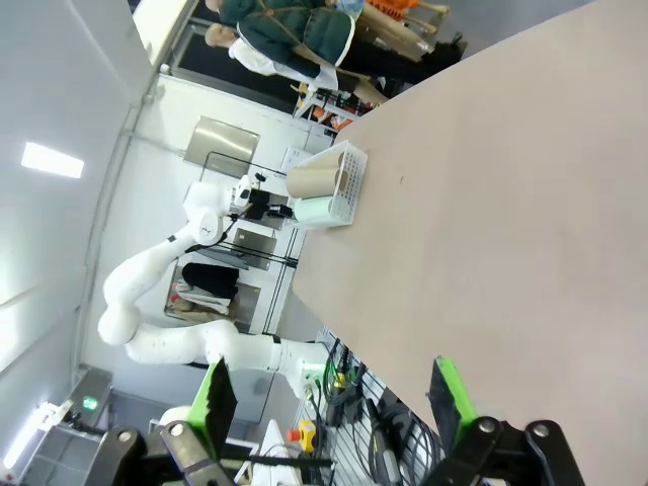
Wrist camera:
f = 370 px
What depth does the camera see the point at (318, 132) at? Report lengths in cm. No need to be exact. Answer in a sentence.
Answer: The point at (318, 132) has a depth from the camera of 438 cm.
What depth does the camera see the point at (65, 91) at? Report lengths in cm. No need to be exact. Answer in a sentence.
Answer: The point at (65, 91) has a depth from the camera of 201 cm.
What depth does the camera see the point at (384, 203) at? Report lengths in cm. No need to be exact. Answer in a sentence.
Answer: The point at (384, 203) has a depth from the camera of 76 cm.
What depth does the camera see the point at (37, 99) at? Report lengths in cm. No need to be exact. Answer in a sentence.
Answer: The point at (37, 99) has a depth from the camera of 171 cm.
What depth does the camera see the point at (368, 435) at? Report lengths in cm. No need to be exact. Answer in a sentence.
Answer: The point at (368, 435) has a depth from the camera of 82 cm.
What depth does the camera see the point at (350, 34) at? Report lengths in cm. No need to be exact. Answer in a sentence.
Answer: The point at (350, 34) has a depth from the camera of 182 cm.
